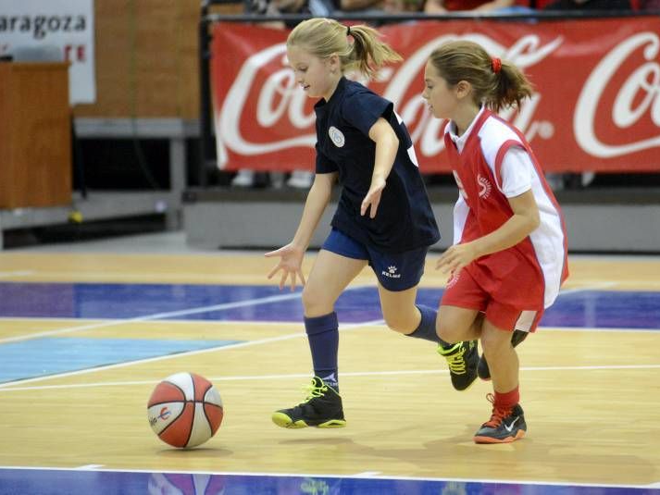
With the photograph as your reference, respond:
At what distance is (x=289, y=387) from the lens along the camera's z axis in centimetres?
1172

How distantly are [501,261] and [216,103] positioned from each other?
12698 mm

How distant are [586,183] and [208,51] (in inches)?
139

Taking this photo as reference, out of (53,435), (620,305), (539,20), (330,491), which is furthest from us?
(539,20)

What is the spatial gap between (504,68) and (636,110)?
10.9m

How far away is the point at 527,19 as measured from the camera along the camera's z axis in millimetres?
20831

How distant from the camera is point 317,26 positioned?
999cm

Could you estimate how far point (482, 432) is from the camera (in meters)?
9.53

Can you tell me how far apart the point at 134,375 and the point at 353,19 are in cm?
944

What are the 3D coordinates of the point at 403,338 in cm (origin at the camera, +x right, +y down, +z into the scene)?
(41, 50, 1437)

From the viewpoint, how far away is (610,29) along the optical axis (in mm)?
20559

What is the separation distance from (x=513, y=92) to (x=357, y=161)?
0.80 metres

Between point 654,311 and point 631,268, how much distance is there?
11.8 feet

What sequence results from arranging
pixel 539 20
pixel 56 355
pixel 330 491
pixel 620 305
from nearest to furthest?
1. pixel 330 491
2. pixel 56 355
3. pixel 620 305
4. pixel 539 20

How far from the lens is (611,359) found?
42.5 feet

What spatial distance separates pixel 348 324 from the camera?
15.3 metres

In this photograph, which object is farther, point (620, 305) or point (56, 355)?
point (620, 305)

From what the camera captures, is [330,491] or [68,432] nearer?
[330,491]

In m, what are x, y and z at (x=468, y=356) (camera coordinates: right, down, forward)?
(0.58, 0.46, 10.83)

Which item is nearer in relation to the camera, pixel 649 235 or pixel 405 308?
pixel 405 308

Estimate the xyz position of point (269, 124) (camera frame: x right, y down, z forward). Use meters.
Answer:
(-0.51, -1.04, 21.86)

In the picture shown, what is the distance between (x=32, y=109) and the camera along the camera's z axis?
22749 mm

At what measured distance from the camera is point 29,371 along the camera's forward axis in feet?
41.2
